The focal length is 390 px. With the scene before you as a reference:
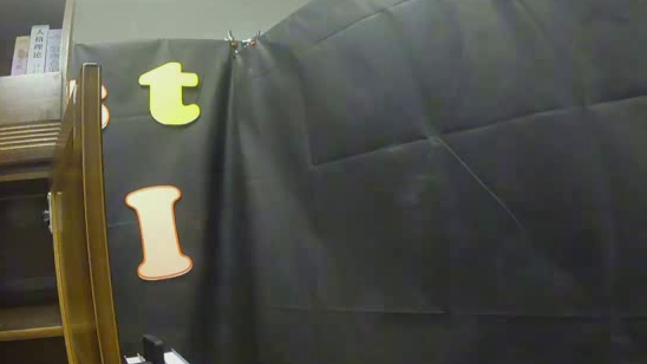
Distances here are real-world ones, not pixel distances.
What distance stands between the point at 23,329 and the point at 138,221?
2.489 ft

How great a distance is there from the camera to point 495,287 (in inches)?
21.72

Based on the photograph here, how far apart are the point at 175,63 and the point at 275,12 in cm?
58.7

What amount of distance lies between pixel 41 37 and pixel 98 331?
796 millimetres

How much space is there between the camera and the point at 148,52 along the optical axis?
1250 millimetres

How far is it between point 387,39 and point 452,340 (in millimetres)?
698

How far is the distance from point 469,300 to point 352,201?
0.340 meters

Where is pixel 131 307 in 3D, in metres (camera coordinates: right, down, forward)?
(-0.563, 0.418, 0.959)

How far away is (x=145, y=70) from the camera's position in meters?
1.216

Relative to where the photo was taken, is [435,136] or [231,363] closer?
[435,136]

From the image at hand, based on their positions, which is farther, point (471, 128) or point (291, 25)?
point (291, 25)

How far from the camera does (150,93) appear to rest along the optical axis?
119.0 cm

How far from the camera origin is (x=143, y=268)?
1009mm

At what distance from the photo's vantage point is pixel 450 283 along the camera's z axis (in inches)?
24.08

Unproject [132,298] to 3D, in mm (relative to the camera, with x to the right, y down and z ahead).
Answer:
(-561, 386, 969)

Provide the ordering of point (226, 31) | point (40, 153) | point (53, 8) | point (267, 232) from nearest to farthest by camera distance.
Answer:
point (40, 153) < point (53, 8) < point (267, 232) < point (226, 31)

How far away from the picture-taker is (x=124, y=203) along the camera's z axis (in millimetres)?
1033

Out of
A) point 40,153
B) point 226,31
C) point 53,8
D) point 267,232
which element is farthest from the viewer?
point 226,31

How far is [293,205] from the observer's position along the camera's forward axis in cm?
93.4

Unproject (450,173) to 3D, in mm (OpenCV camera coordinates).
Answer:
(230, -28, 660)

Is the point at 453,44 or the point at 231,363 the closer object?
the point at 453,44

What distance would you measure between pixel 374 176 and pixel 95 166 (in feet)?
2.150

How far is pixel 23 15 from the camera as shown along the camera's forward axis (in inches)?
23.03
